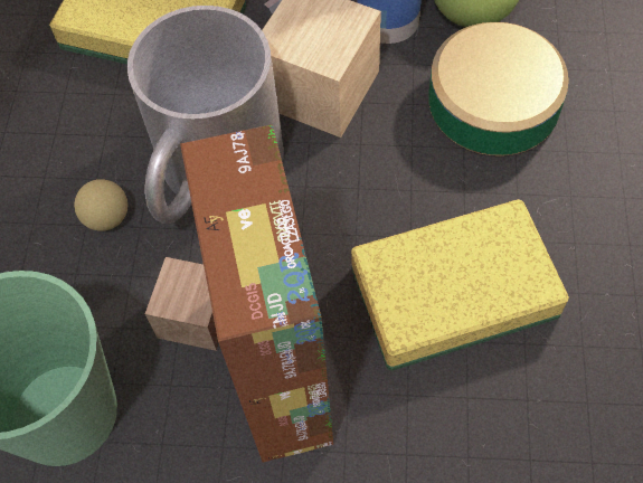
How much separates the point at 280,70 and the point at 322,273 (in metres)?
0.12

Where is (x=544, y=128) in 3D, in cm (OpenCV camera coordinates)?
(13.6, -6.9, 56.0)

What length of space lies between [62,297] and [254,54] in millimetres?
180

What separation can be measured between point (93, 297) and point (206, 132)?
12.5 cm

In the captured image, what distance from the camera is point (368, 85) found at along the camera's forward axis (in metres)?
0.60

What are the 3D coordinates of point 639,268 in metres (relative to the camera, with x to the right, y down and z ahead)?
(0.186, 0.016, 0.538)

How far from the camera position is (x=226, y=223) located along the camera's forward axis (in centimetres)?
36.2

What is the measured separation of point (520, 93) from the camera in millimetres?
557

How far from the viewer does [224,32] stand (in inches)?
20.99

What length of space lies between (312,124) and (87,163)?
0.14 m

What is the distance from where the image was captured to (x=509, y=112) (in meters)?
0.55

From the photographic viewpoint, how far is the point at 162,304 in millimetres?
501

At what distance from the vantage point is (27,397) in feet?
1.68

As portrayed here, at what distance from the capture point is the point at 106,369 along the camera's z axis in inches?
18.41

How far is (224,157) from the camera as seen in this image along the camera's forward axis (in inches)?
14.81

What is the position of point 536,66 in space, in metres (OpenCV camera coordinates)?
(0.133, -0.108, 0.566)
